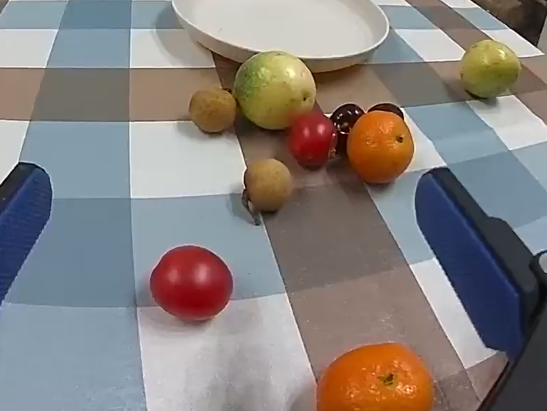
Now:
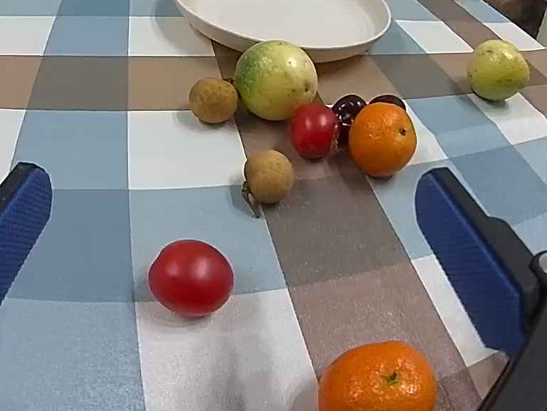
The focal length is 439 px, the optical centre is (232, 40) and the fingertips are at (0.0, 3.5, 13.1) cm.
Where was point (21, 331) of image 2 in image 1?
[22, 336]
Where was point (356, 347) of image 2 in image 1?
[353, 349]
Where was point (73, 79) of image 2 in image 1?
[76, 91]
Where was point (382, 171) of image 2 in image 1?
[380, 178]
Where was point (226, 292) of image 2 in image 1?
[226, 297]
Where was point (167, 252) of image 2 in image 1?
[168, 259]
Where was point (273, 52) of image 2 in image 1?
[271, 62]
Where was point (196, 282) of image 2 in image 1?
[197, 287]
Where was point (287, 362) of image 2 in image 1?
[286, 365]
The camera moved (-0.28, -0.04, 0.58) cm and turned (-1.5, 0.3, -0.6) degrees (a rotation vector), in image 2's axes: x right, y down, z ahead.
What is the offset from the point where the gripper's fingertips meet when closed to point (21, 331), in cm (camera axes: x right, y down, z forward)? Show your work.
In image 1: (22, 336)
Lens distortion: too large to triangulate
Estimated depth ≈ 14.9 cm
Right of the camera ≈ -9.6 cm
Down from the camera ≈ 13.2 cm
From the fingertips = (right, down, depth) - fingertips = (-9.6, 13.2, 14.9) - (0.0, 3.5, 13.1) = (-9.6, 9.7, 1.8) cm
Is that point where the fingertips would close? no
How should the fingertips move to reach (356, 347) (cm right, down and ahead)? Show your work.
In image 1: (353, 349)
Lens distortion: large, but it mostly cancels out here
Corrected for the turn = (353, 349) rotated by (1.5, -0.3, 0.6) degrees = (345, 333)
Parallax in y = 333 - 347 = -14 px
Pixels from centre = 333 - 40 = 293 px
Depth = (focal length * move down - pixels from centre * move ahead) / parallax = (439 * (-0.04) - 293 * 0.58) / (-14) = (-17.56 - 169.94) / (-14) = -187.5 / (-14) = 13.4 cm
Right of the camera ≈ 4.8 cm
Down from the camera ≈ 11.8 cm
From the fingertips = (right, down, depth) - fingertips = (4.8, 11.8, 13.4) - (0.0, 3.5, 13.1) = (4.8, 8.3, 0.3) cm
Is that point where the fingertips would close? no
